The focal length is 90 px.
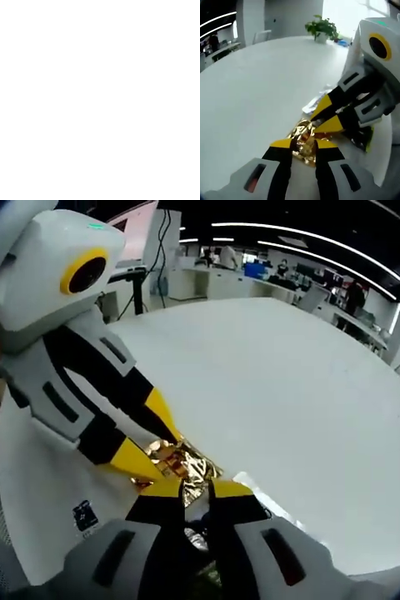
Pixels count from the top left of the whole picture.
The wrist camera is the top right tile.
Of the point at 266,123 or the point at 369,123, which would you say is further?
the point at 266,123

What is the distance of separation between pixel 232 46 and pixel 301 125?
2.493 meters

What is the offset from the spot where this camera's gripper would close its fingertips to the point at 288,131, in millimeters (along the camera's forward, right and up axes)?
(18, -17, -3)

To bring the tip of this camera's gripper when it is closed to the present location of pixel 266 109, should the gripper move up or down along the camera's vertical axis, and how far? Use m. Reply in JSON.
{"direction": "up", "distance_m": 0.030}

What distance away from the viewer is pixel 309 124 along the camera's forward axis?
0.145 m

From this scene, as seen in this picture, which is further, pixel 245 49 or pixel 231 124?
pixel 245 49

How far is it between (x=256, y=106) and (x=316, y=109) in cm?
12.8

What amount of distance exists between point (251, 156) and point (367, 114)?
17.1cm

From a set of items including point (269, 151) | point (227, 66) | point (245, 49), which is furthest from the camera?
point (245, 49)

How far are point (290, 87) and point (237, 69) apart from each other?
28.9 centimetres

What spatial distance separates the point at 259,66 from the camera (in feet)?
1.016

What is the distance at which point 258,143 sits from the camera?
0.399ft

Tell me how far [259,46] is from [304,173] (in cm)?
84.0

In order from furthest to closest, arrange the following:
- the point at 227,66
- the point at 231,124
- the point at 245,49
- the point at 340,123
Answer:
the point at 245,49, the point at 227,66, the point at 231,124, the point at 340,123

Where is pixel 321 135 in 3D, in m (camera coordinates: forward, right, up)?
(0.131, 0.034, -0.057)

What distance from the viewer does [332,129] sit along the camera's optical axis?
0.100 metres

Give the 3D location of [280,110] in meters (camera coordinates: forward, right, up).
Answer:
(0.173, -0.039, -0.020)

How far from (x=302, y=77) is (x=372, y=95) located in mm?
206

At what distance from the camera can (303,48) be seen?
0.513 metres

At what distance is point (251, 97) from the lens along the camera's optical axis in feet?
0.636

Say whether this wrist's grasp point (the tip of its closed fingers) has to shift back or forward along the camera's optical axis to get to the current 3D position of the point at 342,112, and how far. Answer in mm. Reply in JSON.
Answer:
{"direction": "back", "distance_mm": 23}

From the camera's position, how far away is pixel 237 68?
312 mm

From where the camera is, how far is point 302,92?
8.35 inches

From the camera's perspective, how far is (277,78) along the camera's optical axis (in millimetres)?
252

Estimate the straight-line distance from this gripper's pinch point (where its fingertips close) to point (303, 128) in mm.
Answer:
18

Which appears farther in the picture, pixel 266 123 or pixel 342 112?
pixel 266 123

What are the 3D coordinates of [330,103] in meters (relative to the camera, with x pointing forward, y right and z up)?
(0.118, 0.042, -0.005)
